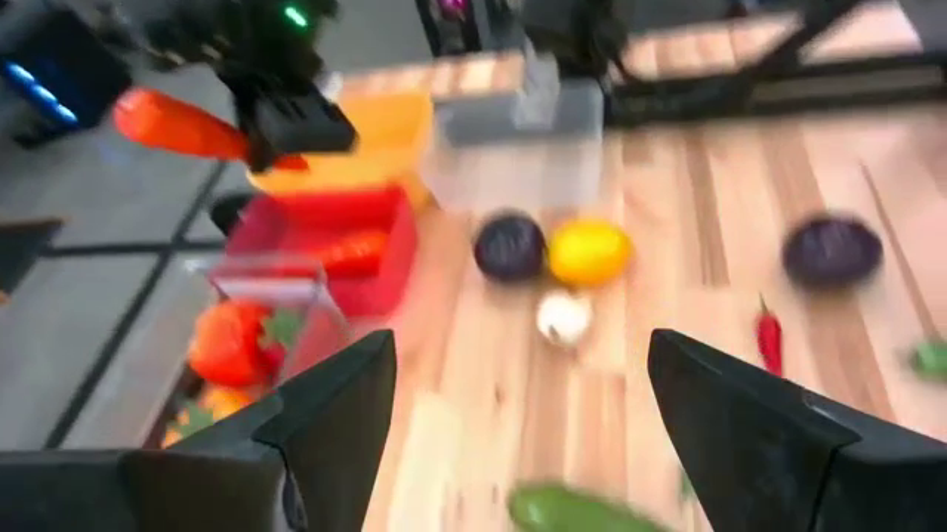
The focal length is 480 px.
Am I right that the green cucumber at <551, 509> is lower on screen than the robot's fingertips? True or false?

True.

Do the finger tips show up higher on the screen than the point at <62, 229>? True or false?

False.

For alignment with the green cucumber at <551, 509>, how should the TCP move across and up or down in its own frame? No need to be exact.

Right 4 cm, down 19 cm.

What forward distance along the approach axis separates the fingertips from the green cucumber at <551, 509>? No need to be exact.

14 cm.

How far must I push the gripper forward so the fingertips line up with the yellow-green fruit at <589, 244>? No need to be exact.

30 cm.

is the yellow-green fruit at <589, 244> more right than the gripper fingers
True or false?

True.

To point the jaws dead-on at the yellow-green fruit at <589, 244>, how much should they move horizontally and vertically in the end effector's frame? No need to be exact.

Right 8 cm, down 6 cm.

